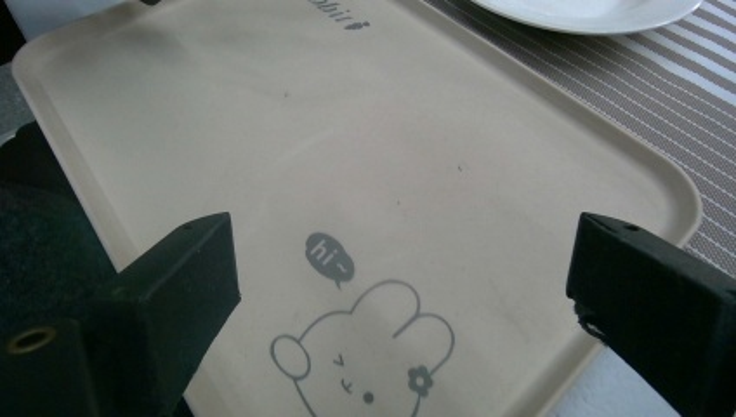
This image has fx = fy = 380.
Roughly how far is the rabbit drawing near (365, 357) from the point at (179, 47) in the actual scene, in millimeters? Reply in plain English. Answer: The vector from the rabbit drawing near (365, 357) to the point at (179, 47) has a length of 255 mm.
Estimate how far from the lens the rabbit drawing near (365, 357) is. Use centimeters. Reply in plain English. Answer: Seen from the camera, the rabbit drawing near (365, 357) lies at a depth of 17.1 cm.
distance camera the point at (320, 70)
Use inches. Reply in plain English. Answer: The point at (320, 70) lies at roughly 10.5 in from the camera.
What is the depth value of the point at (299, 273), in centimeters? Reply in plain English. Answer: Along the camera's viewing axis, the point at (299, 273) is 19.1 cm out.
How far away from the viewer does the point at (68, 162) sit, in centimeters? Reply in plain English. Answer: In this image, the depth of the point at (68, 162) is roughly 21.7 cm.
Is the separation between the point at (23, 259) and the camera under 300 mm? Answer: Yes
